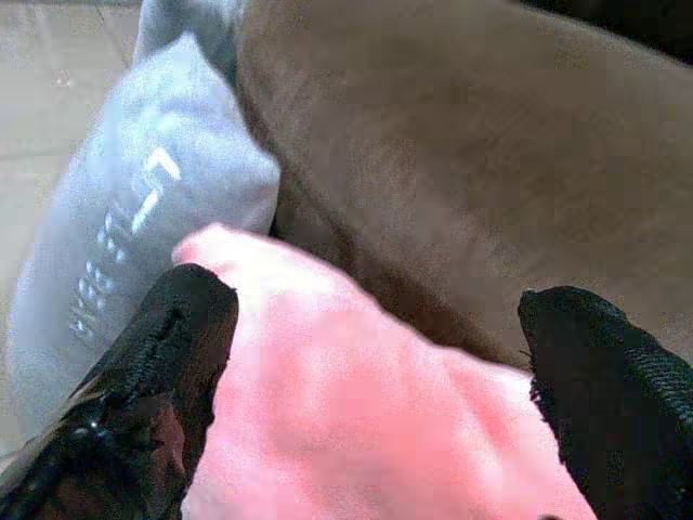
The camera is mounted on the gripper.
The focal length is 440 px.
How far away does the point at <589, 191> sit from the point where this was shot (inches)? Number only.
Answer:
8.8
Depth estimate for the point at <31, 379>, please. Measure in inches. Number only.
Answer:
12.9
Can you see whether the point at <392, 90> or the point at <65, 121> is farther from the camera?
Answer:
point at <65, 121>
